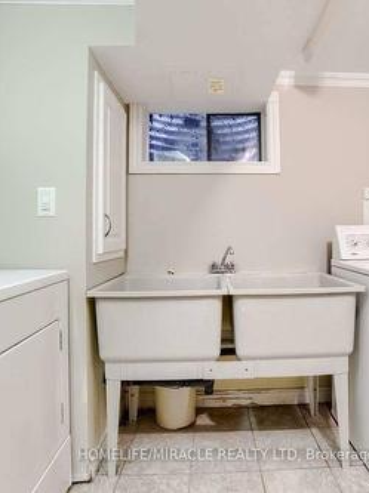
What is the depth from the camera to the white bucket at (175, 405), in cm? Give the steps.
Edge pixels: (175, 386), (175, 430)
Physical size across the line of sight ~ 25.5 cm
Apparent size = 430 - 386 = 44 px
Focal length ~ 370 px
Distance from the camera = focal length * physical size / apparent size = 370 * 25.5 / 44 = 214.4 cm
